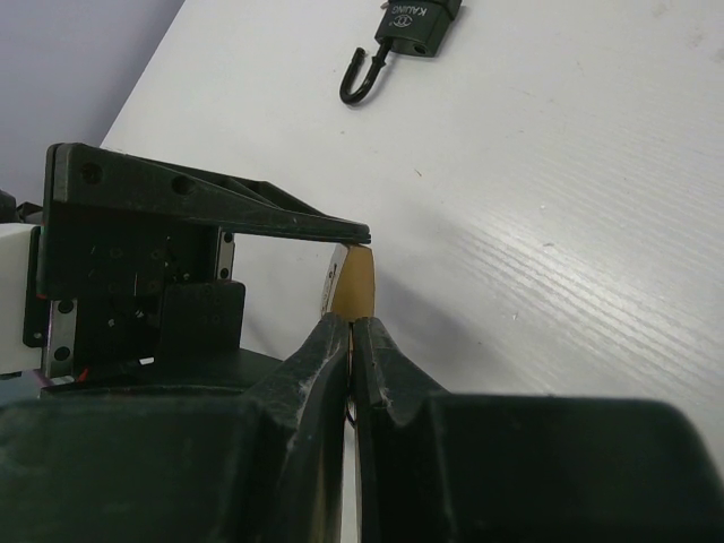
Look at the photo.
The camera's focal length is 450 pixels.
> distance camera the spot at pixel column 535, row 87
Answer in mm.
291
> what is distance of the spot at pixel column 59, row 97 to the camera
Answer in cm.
60.7
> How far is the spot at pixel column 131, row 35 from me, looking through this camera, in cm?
62.2
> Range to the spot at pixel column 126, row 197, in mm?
170
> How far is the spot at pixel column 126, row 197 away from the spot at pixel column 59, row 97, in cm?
58.3
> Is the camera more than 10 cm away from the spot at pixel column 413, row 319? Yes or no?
yes
